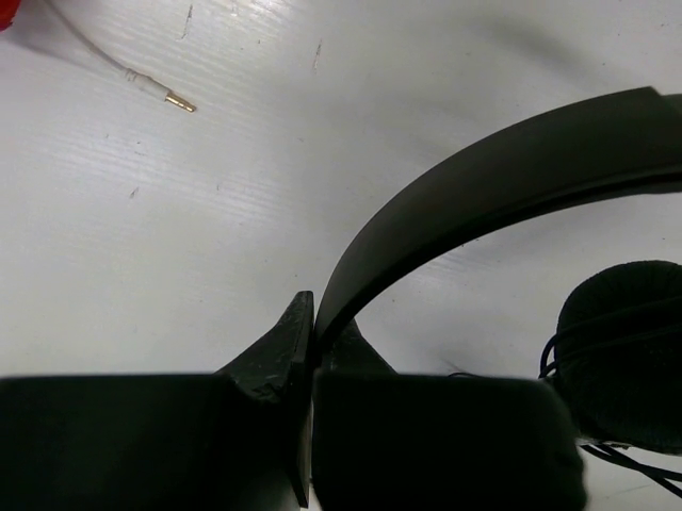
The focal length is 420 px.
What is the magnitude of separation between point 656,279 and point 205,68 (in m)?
0.223

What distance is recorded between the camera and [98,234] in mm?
262

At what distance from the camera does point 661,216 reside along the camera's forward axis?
11.00 inches

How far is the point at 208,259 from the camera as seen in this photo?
277 mm

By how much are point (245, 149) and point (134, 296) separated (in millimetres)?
137

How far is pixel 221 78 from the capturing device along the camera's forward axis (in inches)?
8.51

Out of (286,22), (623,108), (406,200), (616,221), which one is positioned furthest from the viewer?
(616,221)

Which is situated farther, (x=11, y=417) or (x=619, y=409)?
(x=619, y=409)

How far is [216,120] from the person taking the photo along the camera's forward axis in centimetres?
22.8

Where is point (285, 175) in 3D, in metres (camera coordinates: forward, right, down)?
(0.248, -0.033, -0.050)

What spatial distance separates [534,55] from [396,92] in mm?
74

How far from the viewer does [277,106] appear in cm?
22.6

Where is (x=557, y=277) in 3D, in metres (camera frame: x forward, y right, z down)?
(0.303, 0.158, 0.013)

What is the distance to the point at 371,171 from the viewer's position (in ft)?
0.820

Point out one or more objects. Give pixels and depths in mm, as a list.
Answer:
- gold jack plug (176, 103): 221 mm
- black headphones (480, 181): 68 mm

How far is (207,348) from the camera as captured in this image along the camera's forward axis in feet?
1.057

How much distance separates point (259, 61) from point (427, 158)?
0.108m

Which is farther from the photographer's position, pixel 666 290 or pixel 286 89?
pixel 286 89
